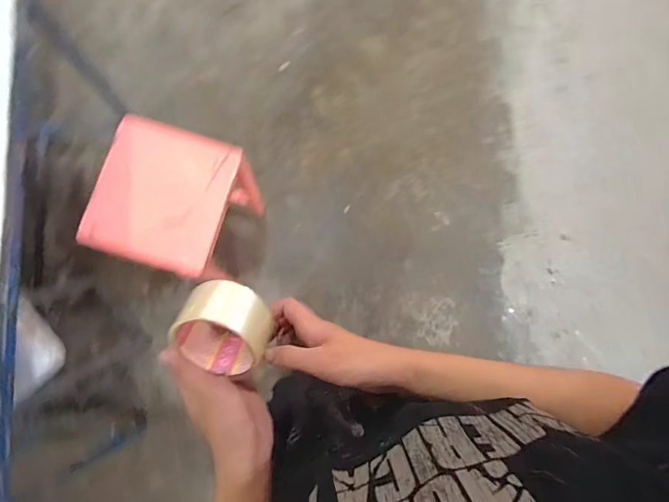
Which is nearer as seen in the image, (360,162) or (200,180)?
(200,180)

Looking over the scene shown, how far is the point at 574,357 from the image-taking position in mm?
1522

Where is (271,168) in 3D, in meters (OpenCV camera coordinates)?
(-0.226, -0.289, 1.574)

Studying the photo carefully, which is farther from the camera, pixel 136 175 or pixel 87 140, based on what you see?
pixel 87 140

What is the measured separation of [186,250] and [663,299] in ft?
4.827

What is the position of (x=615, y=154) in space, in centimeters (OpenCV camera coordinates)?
(91.1, -31.4, 153.7)

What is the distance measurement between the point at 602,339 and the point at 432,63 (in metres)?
1.109

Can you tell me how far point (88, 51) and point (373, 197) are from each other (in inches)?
49.04

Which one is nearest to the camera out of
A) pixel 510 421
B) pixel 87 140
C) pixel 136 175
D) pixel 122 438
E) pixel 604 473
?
pixel 604 473

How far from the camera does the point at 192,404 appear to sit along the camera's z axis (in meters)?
0.407

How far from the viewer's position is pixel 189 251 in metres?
0.993

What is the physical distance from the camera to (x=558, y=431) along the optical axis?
0.310m

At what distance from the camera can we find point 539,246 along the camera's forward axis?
5.190 feet

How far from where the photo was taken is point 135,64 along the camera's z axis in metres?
1.761

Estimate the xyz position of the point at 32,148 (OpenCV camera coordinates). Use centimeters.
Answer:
(-97.8, -33.2, 139.7)

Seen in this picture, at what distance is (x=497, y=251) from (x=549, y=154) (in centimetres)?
38.0

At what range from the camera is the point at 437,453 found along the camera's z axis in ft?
1.081

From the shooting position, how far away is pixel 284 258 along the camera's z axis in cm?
156.6

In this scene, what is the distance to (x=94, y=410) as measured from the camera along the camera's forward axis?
4.515ft

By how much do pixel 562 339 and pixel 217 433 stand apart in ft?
4.673

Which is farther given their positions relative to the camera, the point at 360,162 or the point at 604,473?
the point at 360,162

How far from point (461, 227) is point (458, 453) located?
1340 millimetres

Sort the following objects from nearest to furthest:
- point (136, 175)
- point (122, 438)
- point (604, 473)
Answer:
point (604, 473) → point (136, 175) → point (122, 438)
